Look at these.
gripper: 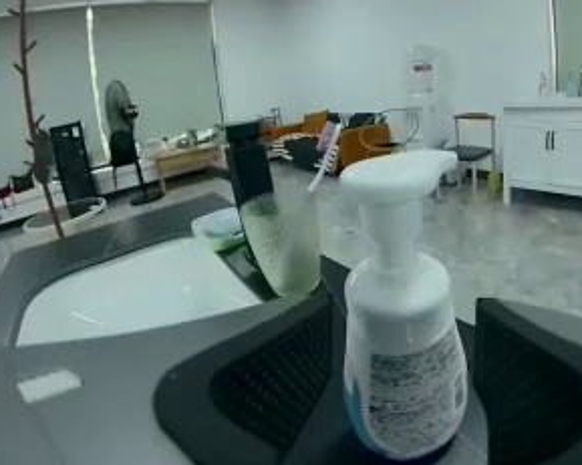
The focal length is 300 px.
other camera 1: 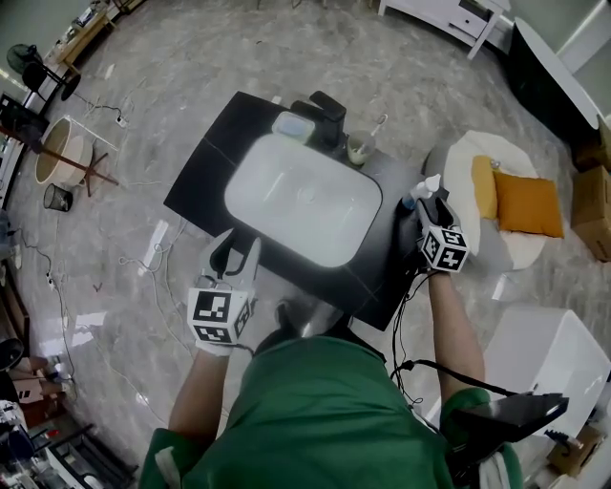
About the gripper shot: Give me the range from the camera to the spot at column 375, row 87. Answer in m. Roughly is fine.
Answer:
Approximately 3.0 meters
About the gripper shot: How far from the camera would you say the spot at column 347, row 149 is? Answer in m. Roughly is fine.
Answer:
Approximately 3.0 meters
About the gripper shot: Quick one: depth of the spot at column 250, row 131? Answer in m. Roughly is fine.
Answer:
Approximately 0.4 meters
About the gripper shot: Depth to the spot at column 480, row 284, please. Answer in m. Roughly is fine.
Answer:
Approximately 1.3 meters
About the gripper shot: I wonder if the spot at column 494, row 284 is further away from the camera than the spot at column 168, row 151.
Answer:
No
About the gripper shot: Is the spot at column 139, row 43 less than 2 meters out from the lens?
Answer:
No
